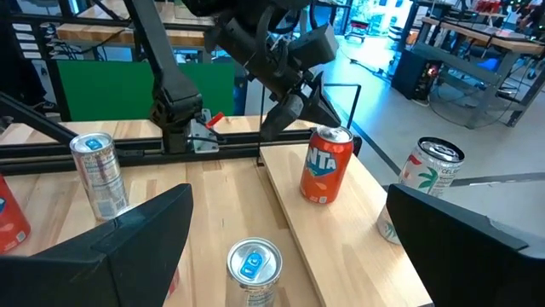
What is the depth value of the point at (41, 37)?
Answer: 1.37 m
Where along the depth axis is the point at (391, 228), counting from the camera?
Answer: 0.40 m
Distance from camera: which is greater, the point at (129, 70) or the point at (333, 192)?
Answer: the point at (129, 70)
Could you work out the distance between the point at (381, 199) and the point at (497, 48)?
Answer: 3.17 m
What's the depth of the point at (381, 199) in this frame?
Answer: 0.48 m
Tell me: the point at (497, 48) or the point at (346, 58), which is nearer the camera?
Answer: the point at (497, 48)
